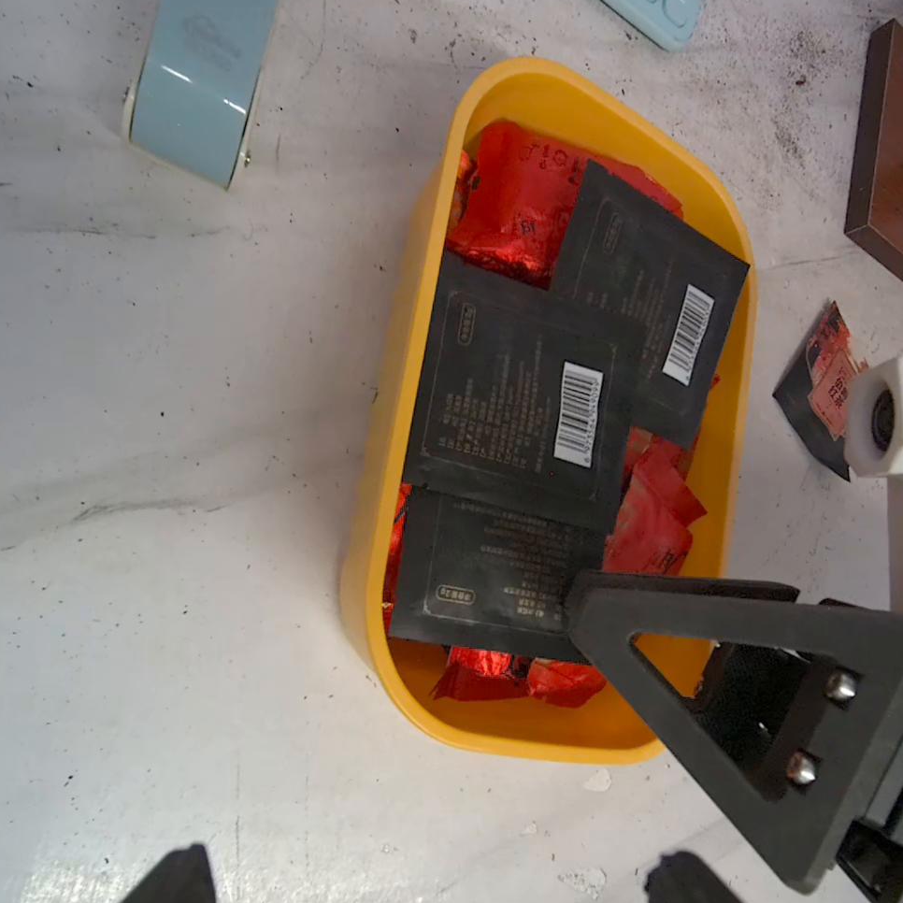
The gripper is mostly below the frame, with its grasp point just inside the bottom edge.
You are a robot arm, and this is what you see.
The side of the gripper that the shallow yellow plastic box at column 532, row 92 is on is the right.
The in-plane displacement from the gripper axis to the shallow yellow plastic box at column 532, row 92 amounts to 4 cm right and 12 cm up.
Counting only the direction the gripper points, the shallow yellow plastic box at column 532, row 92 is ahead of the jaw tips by 22 cm.
